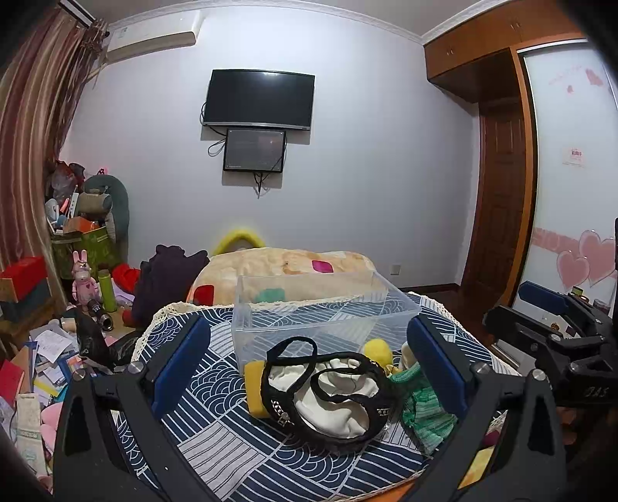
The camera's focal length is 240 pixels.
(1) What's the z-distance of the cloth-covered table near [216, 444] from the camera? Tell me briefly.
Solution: Close to 0.16 m.
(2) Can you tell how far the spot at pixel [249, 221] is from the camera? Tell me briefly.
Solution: Estimated at 1.60 m.
